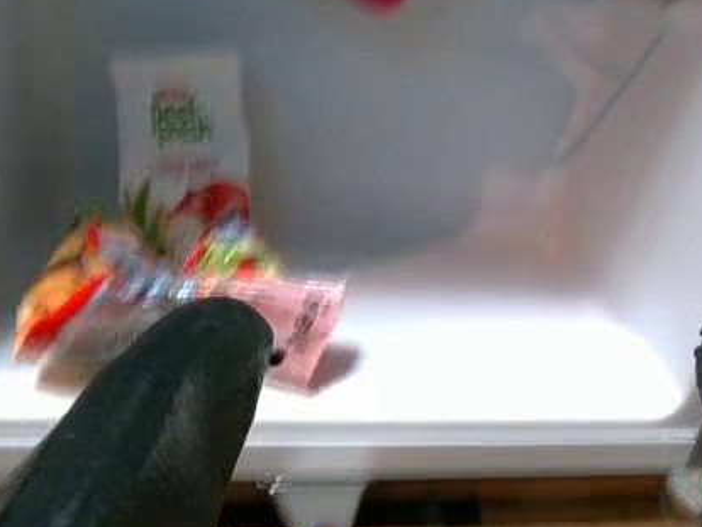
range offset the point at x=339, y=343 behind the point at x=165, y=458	0.253 m
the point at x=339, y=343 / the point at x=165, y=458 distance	0.254 m
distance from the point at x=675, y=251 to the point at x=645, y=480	0.101 m
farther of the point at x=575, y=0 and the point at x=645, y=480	the point at x=575, y=0
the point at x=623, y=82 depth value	0.342 m
